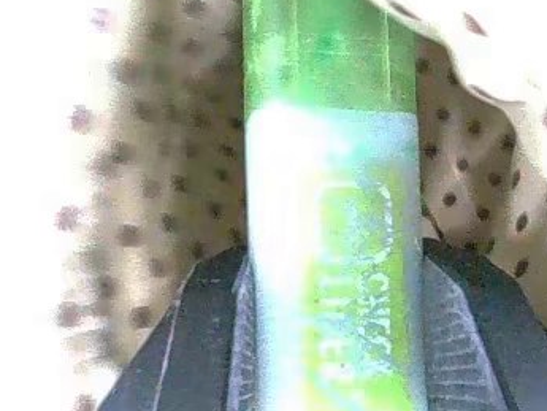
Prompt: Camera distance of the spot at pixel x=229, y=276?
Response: 8.4 centimetres

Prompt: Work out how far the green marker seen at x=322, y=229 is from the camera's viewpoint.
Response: 8.3 centimetres

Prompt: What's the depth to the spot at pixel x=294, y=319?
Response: 8.3 centimetres

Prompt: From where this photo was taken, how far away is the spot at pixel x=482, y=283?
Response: 7.5 centimetres

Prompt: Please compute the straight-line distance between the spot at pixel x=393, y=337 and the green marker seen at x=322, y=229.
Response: 1.7 centimetres

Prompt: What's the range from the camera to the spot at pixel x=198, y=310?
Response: 7.6 centimetres

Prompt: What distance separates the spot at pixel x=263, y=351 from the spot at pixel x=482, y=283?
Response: 3.0 centimetres

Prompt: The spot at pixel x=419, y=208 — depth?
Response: 8.6 centimetres

